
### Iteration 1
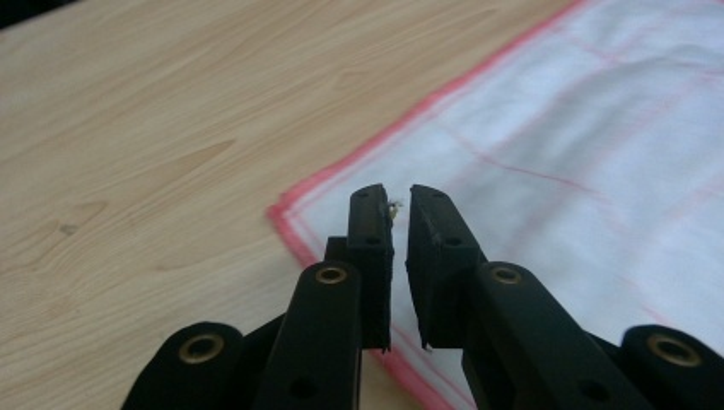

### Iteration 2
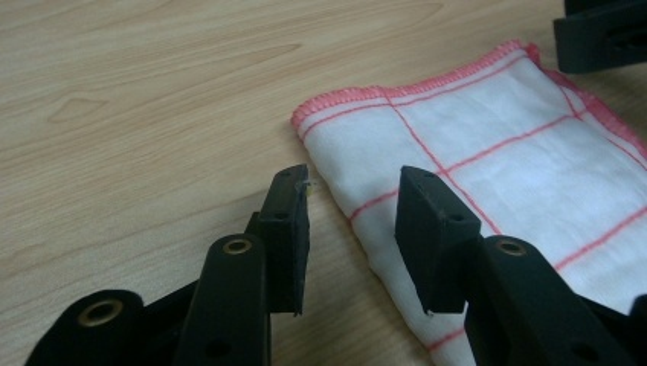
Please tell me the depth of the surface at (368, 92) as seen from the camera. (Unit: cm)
Maybe 14.3 cm.
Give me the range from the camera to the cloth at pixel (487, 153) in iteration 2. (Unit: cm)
The camera is 14.0 cm from the cloth at pixel (487, 153) in iteration 2.
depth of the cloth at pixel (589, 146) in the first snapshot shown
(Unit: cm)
It's 17.6 cm away.
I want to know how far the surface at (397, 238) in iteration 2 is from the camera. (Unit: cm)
About 9.5 cm from the camera.
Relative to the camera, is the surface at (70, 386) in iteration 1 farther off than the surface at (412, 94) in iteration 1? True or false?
false
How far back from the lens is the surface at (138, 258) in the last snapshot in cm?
Roughly 10.5 cm from the viewpoint.
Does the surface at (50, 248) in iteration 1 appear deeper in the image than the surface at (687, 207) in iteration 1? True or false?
true
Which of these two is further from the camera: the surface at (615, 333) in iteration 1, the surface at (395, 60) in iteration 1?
The farther one is the surface at (395, 60) in iteration 1.
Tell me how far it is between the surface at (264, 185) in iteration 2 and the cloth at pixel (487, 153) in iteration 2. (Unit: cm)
Best guess: 9.4 cm.
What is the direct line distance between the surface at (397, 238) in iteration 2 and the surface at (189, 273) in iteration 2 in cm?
About 6.5 cm.
